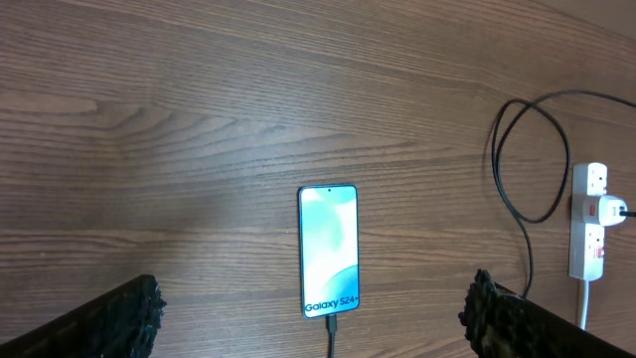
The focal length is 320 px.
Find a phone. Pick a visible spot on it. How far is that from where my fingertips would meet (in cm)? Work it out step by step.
Where the fingertips would meet: pixel (315, 294), depth ~ 9.5 cm
Phone: pixel (328, 202), depth ~ 39.1 cm
Forward = object depth - fingertip depth = 39.1 - 9.5 = 29.6 cm
Right of the fingertips ~ 1.3 cm
Down from the fingertips ~ -0.6 cm
Distance = sqrt(forward**2 + right**2 + down**2) = sqrt(29.6**2 + 1.3**2 + (-0.6)**2) = 29.6 cm
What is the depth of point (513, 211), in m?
0.51
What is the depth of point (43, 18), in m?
0.29
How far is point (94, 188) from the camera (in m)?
0.31
